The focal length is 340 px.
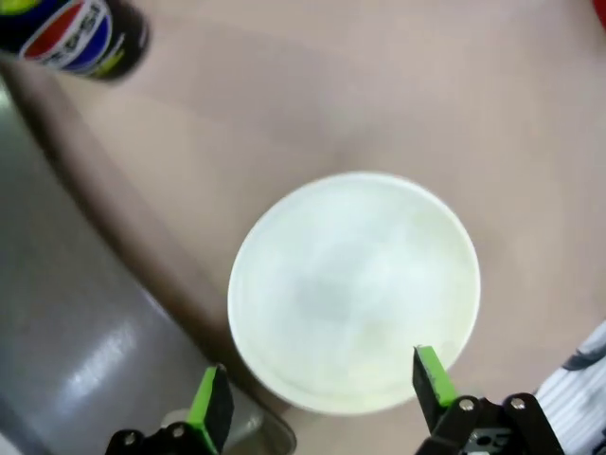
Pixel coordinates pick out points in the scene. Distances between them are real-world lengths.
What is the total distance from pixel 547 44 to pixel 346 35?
0.447ft

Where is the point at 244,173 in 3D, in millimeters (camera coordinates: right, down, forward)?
(-30, -31, 177)

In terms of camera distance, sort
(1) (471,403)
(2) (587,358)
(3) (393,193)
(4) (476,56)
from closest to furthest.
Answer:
1. (1) (471,403)
2. (3) (393,193)
3. (4) (476,56)
4. (2) (587,358)

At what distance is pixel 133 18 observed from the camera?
5.44 inches

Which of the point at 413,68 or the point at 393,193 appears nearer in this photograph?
the point at 393,193

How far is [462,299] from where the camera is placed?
5.74 inches

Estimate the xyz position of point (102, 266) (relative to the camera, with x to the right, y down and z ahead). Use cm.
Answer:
(-12.3, 2.1, 18.7)

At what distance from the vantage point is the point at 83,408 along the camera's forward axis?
213 millimetres

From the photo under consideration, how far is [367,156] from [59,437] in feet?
1.175

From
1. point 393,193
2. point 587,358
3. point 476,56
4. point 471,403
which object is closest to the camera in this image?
point 471,403

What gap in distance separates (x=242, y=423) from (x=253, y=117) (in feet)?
0.641

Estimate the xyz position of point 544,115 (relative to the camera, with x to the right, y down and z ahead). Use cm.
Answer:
(15.0, -7.3, 16.7)

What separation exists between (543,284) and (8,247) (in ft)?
1.242

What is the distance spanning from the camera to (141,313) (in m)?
0.193

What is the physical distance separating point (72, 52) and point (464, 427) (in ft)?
0.653

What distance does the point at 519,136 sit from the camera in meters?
0.170

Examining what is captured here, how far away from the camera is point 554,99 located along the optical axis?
0.538 feet

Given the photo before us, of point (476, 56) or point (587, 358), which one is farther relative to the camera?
point (587, 358)

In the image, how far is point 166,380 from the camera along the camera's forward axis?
0.667ft

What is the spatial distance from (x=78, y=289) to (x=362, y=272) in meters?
0.180

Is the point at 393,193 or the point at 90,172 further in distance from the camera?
the point at 90,172

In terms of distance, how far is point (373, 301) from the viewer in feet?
0.580

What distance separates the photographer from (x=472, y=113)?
16.8cm
